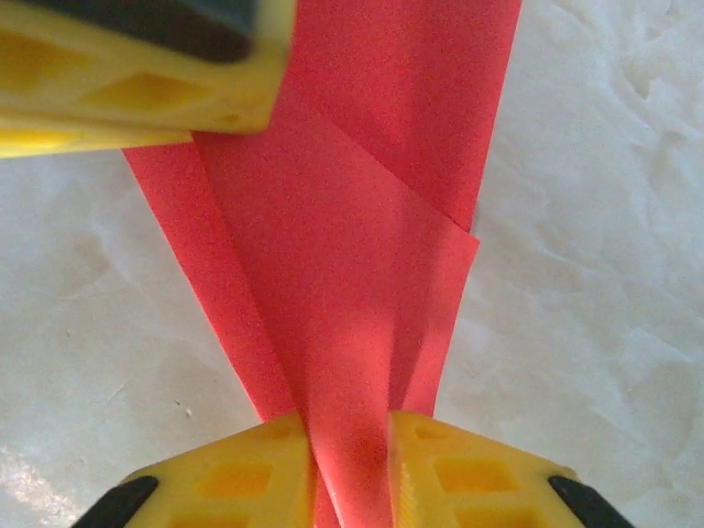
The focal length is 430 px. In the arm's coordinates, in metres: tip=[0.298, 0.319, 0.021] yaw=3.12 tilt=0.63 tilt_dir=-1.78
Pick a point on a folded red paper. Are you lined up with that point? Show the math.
Folded red paper: pixel (353, 253)
Going straight down, the gripper lands at: (352, 429)
Gap right in the picture: about 0.000 m
Gap up in the picture: about 0.040 m
Picture right, in the arm's axes = (cos(yaw), sin(yaw)) = (cos(3.12), sin(3.12)) = (-1.000, 0.022)
Picture up, in the arm's axes = (-sin(yaw), cos(yaw)) = (-0.022, -1.000)
Move = gap right * picture right + gap up * picture up = 0.000 * (-1.000, 0.022) + 0.040 * (-0.022, -1.000) = (-0.001, -0.040) m
New position = tip + move = (0.298, 0.319) + (-0.001, -0.040) = (0.297, 0.279) m
Length of the move = sqrt((-0.001)^2 + (-0.040)^2) = 0.040 m
Lined up (within 0.02 m)? 0.040 >= 0.02, so no
